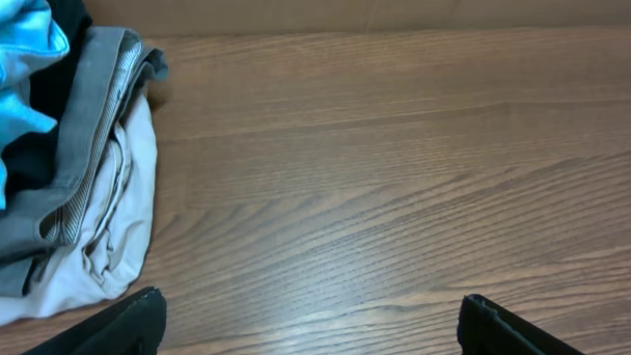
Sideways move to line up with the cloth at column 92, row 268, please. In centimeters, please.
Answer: Something like 18.3 centimetres to the left.
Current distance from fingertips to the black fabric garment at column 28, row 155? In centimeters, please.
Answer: 24.0 centimetres, roughly.
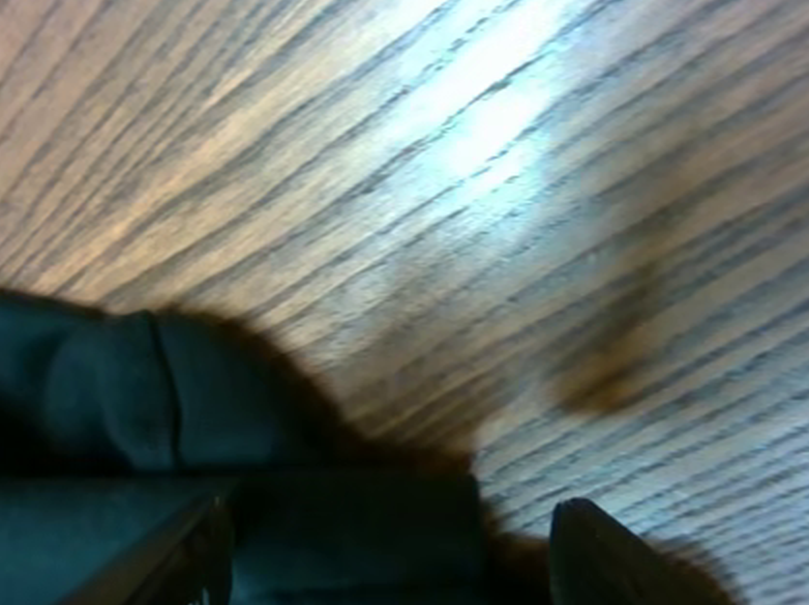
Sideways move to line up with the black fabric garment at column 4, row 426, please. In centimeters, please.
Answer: Something like 9.1 centimetres to the left.
